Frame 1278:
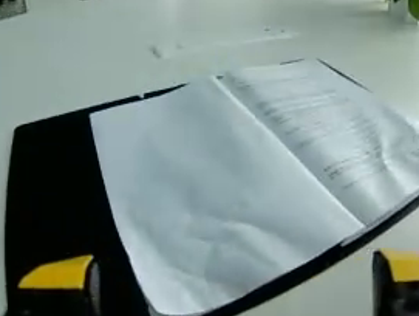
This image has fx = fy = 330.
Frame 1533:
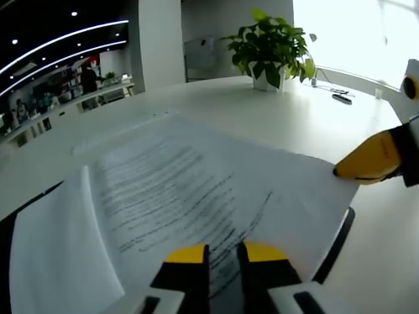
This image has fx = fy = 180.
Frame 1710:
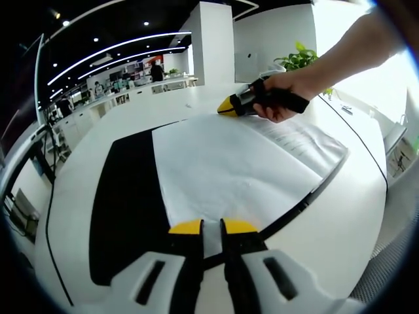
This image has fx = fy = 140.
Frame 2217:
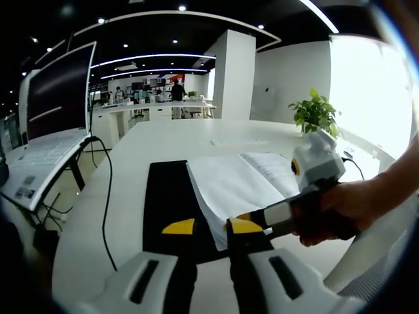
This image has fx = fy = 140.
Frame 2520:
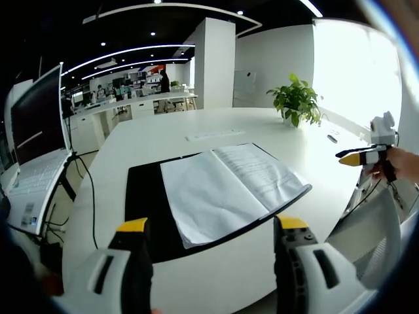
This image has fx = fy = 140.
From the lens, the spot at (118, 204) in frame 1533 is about 0.162 m away.
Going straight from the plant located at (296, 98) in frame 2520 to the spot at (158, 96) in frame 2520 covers 2.510 m.
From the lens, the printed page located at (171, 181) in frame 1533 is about 0.190 m away.
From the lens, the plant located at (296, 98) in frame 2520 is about 0.700 m away.
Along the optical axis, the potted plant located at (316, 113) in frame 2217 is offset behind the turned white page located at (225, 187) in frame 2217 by 0.350 m.
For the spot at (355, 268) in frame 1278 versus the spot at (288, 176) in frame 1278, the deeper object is the spot at (288, 176) in frame 1278.
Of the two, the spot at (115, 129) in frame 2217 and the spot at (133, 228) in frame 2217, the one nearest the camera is the spot at (133, 228) in frame 2217.
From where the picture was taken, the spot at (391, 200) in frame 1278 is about 0.267 m away.
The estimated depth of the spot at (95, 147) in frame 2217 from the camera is 2.063 m.
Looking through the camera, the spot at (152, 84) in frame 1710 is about 2.092 m away.
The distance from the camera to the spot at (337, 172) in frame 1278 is 0.302 m.
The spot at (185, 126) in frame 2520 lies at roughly 0.754 m from the camera.
